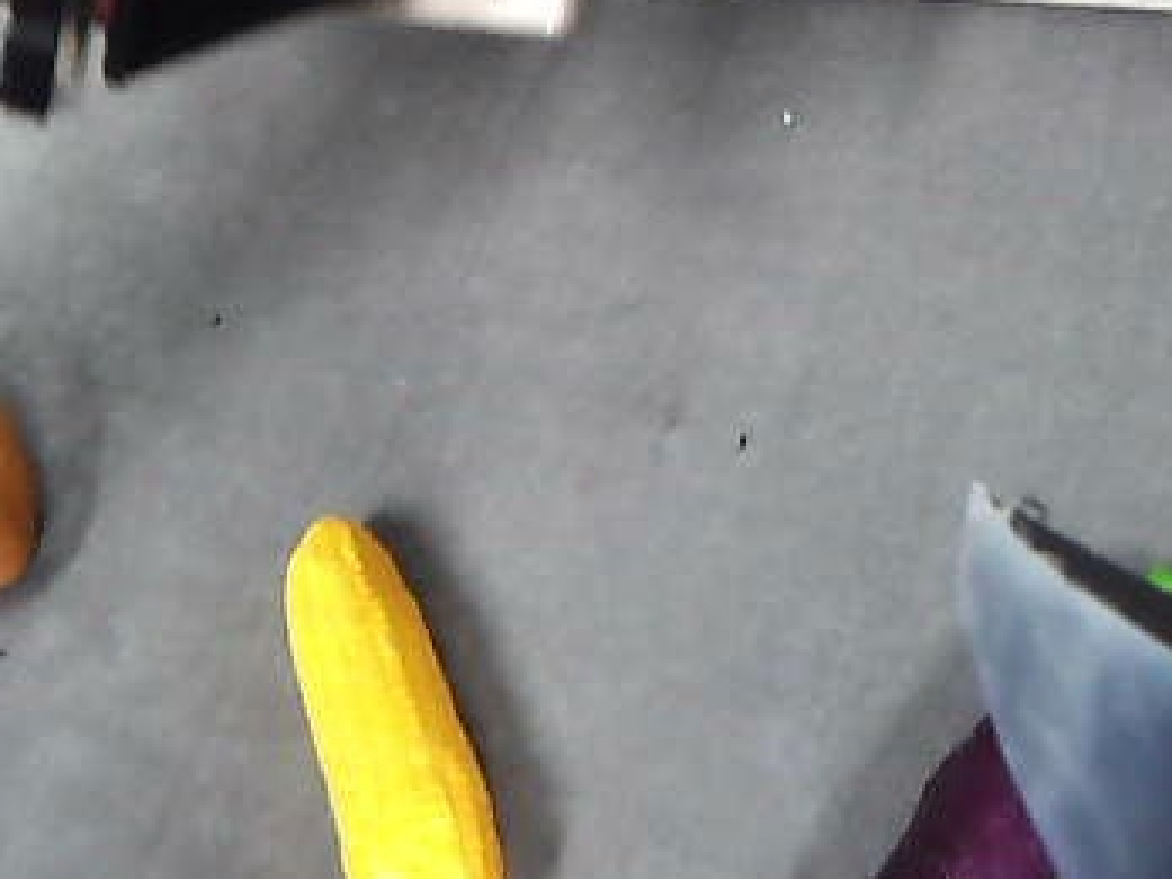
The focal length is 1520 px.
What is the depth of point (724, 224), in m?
0.501
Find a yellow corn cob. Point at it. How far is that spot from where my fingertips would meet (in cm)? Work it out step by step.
Where the fingertips would meet: at (457, 538), depth ≈ 13.4 cm
Yellow corn cob: at (400, 758), depth ≈ 42.4 cm
Ahead = object depth − fingertip depth = 42.4 − 13.4 = 29.0 cm
Right of the fingertips ≈ -1.6 cm
Down from the fingertips ≈ 11.7 cm
Total distance = √(ahead² + right² + down²) = √(29.0² + (-1.6)² + 11.7²) = 31.3 cm
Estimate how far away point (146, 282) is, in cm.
60.2
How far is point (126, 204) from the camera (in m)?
0.628
